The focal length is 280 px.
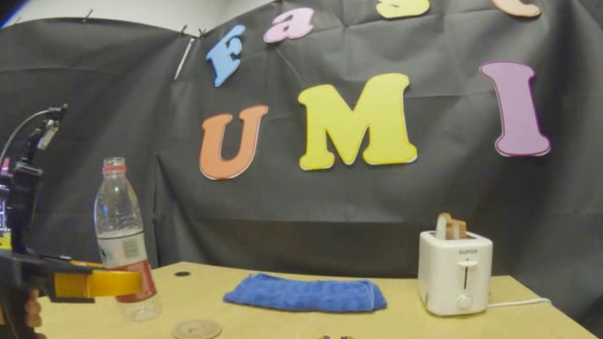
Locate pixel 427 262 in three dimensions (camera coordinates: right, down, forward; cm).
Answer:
(24.6, 20.2, 46.4)

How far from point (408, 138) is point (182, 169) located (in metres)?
0.859

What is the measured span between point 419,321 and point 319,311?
198mm

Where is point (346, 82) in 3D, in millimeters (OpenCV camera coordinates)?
(130, -314, 812)

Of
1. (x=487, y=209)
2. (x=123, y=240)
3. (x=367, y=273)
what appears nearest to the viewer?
(x=123, y=240)

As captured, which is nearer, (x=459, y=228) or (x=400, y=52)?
(x=459, y=228)

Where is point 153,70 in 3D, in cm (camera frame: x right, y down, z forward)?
(-78.5, -62.9, 120.7)

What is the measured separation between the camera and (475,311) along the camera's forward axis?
0.350m

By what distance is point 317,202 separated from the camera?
2.537 feet

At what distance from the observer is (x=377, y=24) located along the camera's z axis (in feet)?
2.667

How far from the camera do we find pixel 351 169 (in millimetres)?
749

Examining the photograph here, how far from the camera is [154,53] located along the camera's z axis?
3.989ft

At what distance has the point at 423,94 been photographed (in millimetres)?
673

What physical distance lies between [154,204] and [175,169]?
8.08 inches

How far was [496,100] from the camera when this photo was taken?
21.40 inches

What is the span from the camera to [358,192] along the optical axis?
72.3 cm

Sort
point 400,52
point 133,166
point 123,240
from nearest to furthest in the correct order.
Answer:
point 123,240 < point 400,52 < point 133,166

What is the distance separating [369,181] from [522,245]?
45.2cm

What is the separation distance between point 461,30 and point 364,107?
17.28 inches

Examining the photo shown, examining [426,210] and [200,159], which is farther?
[200,159]

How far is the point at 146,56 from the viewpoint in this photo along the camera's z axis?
1.179 meters

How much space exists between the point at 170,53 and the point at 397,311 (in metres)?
1.650
